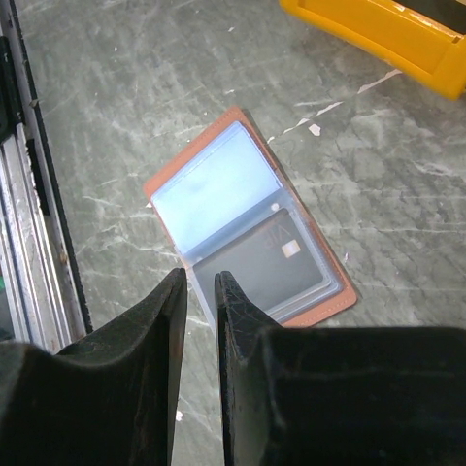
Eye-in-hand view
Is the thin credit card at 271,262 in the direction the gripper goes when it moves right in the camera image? yes
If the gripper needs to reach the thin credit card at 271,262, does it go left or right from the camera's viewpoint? right
